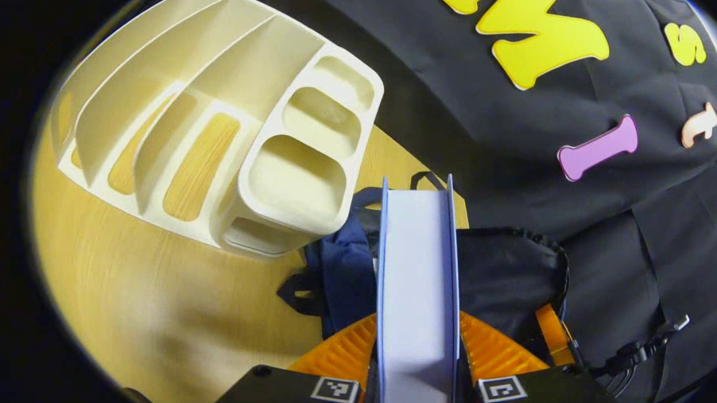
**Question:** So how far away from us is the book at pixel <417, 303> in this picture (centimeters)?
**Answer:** Depth: 10.3 cm.

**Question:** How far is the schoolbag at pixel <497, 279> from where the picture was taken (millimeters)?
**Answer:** Estimated at 291 mm.

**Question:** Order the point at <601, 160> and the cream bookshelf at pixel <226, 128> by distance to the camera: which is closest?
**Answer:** That would be the cream bookshelf at pixel <226, 128>.

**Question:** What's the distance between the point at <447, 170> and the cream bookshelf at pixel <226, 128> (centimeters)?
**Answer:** Looks like 60.2 cm.

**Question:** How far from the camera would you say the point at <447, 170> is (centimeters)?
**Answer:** Depth: 70.9 cm.

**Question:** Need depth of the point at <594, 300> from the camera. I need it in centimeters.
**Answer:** I'd estimate 64.2 cm.

